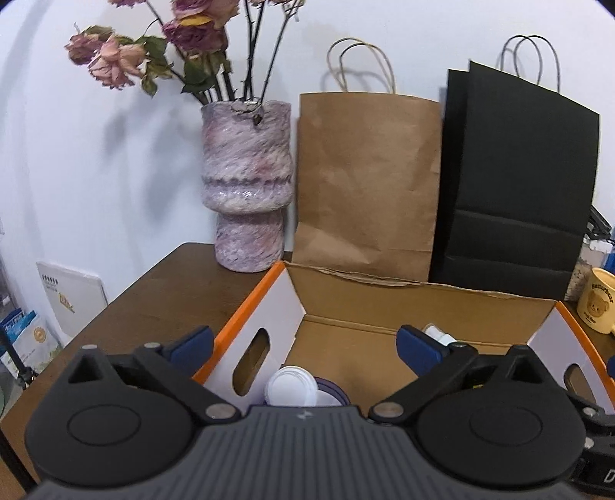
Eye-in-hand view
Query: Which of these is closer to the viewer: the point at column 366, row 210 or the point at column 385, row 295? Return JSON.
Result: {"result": "point at column 385, row 295"}
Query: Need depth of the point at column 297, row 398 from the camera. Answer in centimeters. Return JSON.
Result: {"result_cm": 19.9}
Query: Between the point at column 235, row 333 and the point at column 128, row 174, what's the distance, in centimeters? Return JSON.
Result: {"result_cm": 50.3}
